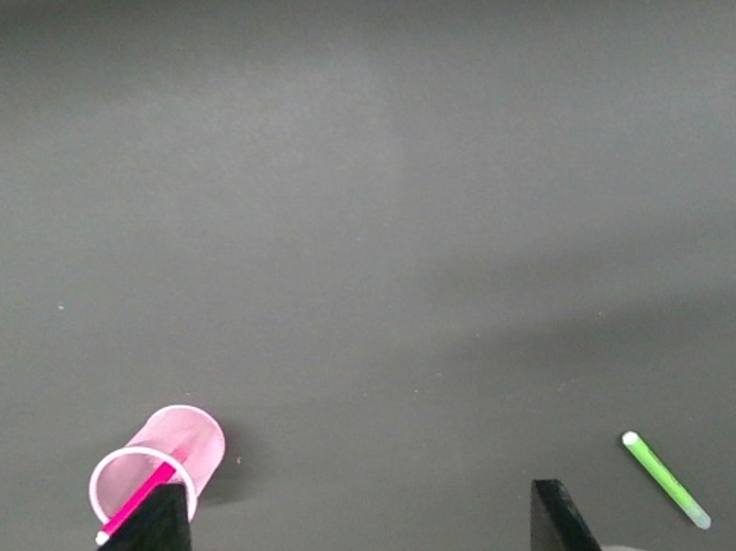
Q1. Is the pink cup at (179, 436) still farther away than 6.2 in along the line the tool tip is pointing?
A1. yes

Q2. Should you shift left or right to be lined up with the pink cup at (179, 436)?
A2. left

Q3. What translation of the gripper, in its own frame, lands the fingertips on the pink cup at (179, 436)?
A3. 7.6 in to the left; 3.9 in down; 14.6 in forward

